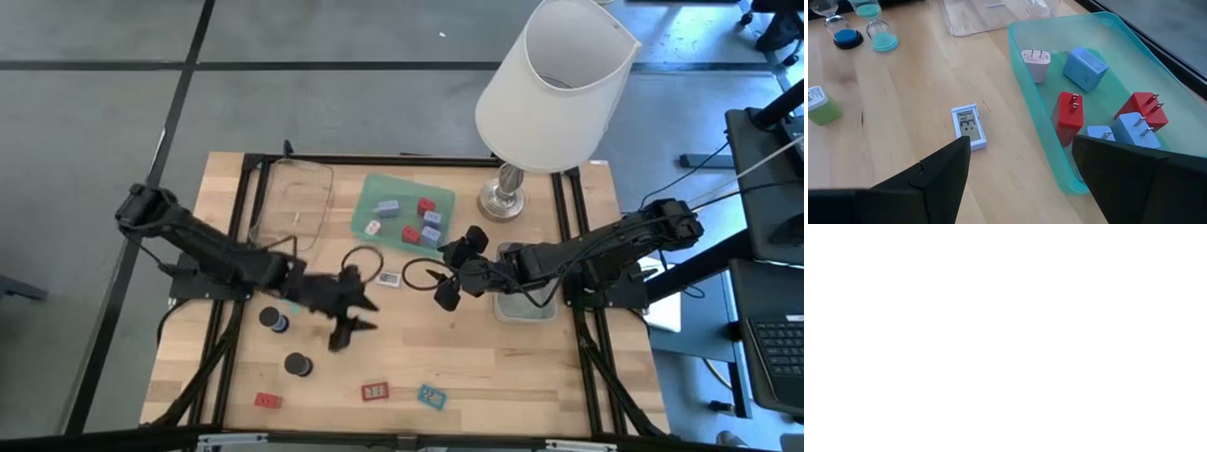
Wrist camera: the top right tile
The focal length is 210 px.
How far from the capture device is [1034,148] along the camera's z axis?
0.913ft

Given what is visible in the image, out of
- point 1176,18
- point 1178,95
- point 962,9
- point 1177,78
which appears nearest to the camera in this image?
point 1178,95

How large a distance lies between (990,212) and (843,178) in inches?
7.06

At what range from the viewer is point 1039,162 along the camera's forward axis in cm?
26.8

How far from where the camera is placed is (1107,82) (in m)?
0.349

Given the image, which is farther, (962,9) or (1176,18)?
(1176,18)

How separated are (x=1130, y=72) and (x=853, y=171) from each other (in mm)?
416

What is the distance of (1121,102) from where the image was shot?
1.071 feet

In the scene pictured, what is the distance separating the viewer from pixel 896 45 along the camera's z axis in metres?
0.376

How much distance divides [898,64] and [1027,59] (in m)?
0.219

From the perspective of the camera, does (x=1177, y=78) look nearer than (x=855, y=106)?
No

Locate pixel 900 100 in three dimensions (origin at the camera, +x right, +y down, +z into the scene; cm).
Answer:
(-16.0, -1.7, 31.2)

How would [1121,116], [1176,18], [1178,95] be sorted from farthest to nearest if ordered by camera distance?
[1176,18], [1178,95], [1121,116]

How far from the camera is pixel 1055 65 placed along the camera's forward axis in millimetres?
364

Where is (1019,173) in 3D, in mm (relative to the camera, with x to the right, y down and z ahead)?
(14, 76, 258)

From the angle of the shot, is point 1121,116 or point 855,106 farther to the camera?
point 855,106

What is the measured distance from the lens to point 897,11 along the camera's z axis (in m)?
0.437

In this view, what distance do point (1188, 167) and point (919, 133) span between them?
0.284m

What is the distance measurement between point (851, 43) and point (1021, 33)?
0.303 metres

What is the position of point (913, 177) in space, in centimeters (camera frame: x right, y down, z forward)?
(-2.8, 2.0, 6.3)

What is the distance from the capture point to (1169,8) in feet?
6.172

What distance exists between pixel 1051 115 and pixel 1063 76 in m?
0.083

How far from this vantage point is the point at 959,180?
88mm
